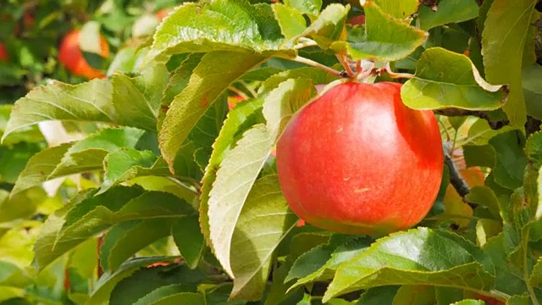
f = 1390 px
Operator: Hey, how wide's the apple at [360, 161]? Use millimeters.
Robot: 77
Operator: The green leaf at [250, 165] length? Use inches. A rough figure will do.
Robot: 3
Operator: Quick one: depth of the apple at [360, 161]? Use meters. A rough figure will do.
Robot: 0.63
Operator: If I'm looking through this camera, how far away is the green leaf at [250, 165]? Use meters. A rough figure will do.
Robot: 0.65
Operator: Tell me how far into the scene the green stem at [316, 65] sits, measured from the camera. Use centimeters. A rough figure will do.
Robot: 68
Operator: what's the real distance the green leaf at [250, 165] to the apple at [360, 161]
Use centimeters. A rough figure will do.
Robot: 5
